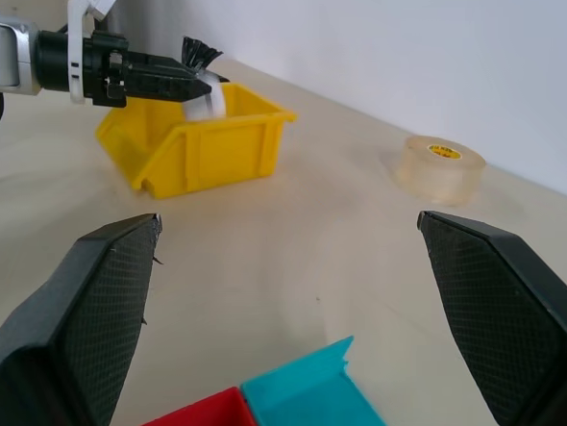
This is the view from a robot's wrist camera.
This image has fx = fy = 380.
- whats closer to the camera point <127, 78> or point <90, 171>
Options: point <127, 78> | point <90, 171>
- point <127, 78>
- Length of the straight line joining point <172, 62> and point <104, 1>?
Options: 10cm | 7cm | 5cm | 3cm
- 7cm
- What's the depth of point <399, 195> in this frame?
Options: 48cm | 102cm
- 48cm
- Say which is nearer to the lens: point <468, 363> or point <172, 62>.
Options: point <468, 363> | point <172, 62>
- point <468, 363>
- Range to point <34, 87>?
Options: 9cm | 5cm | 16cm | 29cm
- 29cm
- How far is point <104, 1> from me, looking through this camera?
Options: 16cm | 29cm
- 29cm
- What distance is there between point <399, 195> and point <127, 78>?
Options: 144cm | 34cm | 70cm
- 34cm
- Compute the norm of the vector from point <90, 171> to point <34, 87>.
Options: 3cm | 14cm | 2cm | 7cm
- 14cm
